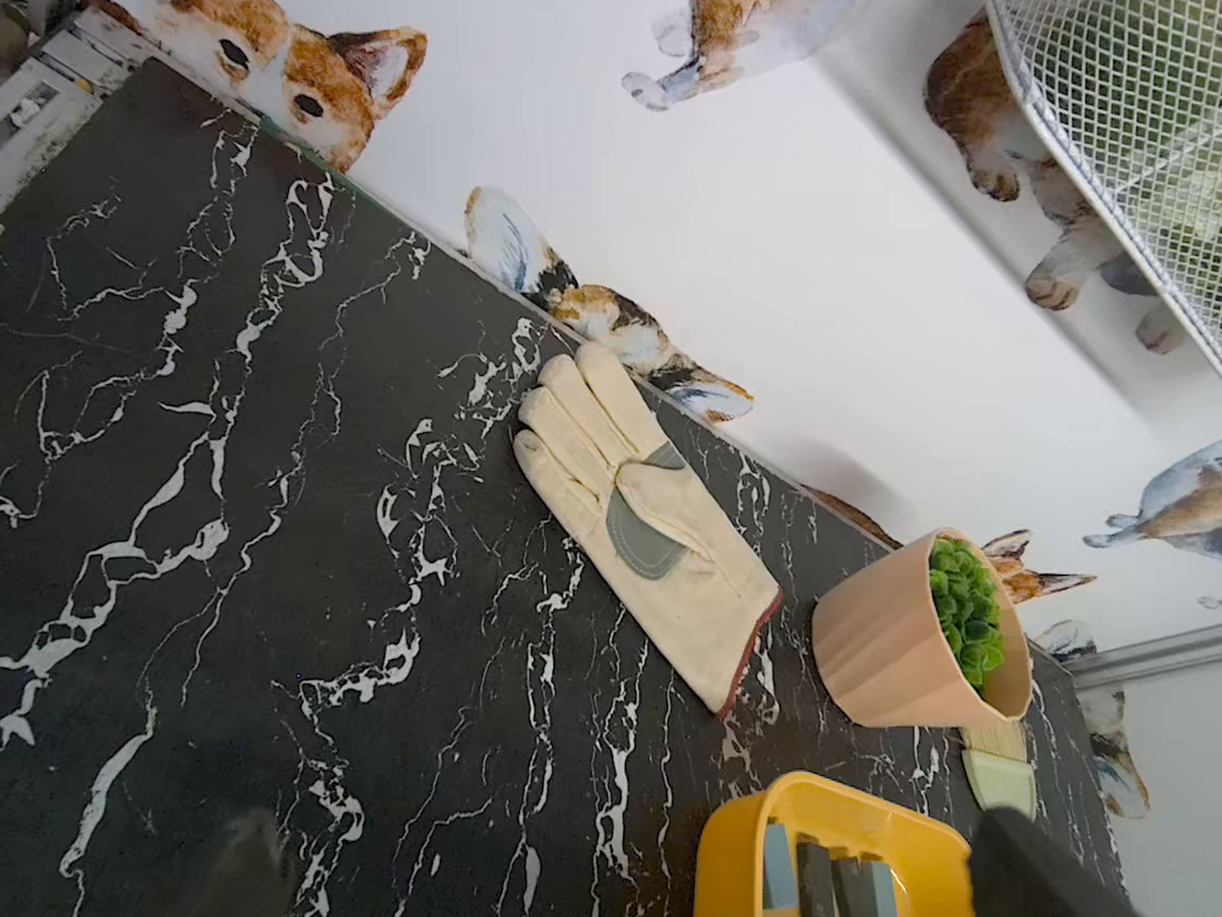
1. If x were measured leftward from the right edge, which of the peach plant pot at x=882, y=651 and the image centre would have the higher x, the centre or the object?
The centre.
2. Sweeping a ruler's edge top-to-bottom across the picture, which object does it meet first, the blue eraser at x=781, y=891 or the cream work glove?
The cream work glove.
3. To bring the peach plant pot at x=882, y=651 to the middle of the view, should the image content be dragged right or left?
Left.
